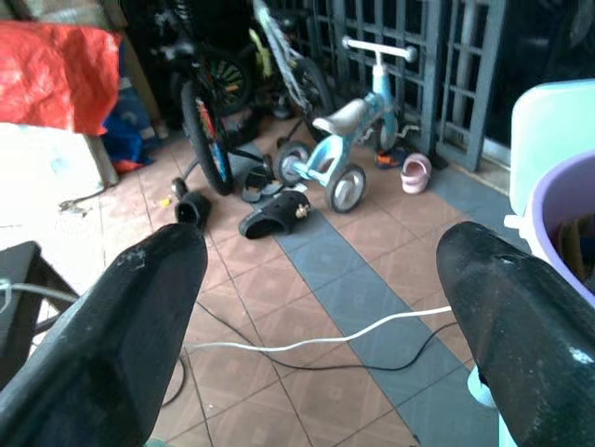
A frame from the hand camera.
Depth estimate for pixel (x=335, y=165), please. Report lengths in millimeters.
Estimated at 1357 mm.
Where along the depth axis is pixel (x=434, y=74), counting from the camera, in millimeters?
That's 1309 mm.
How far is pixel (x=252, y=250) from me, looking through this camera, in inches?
I'd say 51.1 in.
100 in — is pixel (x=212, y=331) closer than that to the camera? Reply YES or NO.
YES
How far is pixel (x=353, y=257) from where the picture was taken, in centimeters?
Around 119.8 cm.
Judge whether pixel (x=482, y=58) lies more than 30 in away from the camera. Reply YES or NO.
YES
